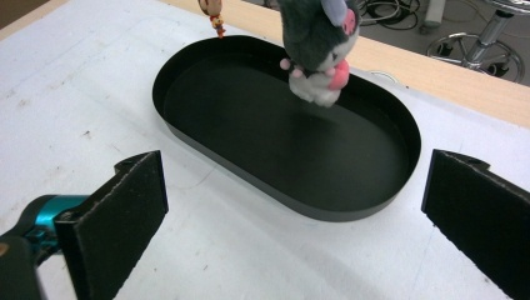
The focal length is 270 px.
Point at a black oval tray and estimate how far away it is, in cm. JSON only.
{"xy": [328, 159], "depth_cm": 27.2}
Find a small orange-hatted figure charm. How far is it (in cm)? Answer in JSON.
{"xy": [214, 14], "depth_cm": 28.7}
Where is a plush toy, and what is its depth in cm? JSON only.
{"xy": [320, 21], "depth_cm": 20.5}
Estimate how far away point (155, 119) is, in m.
0.324
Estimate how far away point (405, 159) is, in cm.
26.0
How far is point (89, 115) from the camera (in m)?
0.340
